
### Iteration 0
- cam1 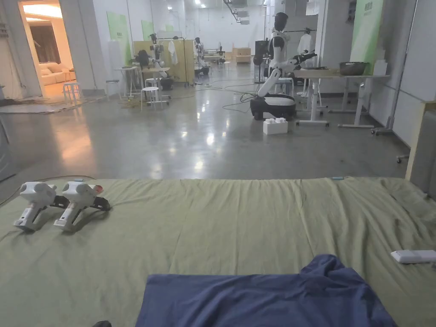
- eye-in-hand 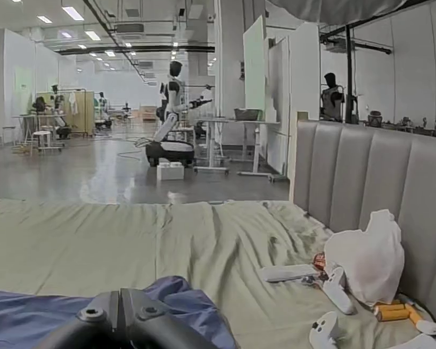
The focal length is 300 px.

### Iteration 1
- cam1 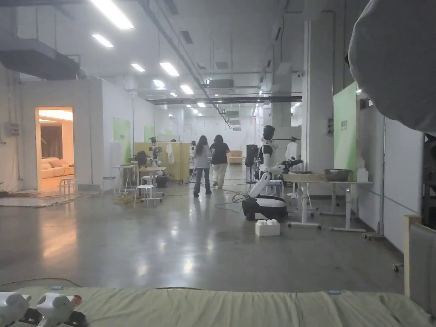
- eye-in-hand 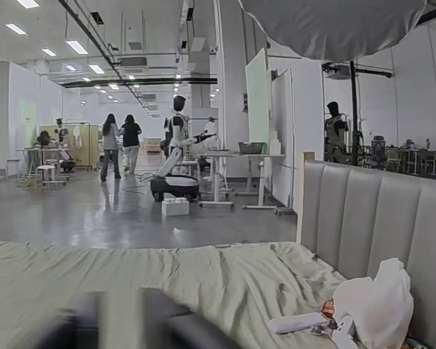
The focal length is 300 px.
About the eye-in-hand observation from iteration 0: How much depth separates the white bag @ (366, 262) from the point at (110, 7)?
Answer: 21.4 feet
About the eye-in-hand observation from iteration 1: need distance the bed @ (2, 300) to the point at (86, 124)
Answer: 23.0 feet
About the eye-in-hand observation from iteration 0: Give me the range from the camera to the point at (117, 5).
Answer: 23.3 feet
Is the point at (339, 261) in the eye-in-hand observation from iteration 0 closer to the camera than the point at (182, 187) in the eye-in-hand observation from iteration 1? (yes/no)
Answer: yes
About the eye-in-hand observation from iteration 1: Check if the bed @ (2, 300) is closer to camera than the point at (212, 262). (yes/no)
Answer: yes
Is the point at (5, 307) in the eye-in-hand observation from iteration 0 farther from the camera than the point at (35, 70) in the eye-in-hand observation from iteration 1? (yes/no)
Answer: no
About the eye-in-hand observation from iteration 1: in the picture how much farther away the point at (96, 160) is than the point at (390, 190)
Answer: 20.6 feet
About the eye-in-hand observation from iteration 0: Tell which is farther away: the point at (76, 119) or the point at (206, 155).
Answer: the point at (76, 119)
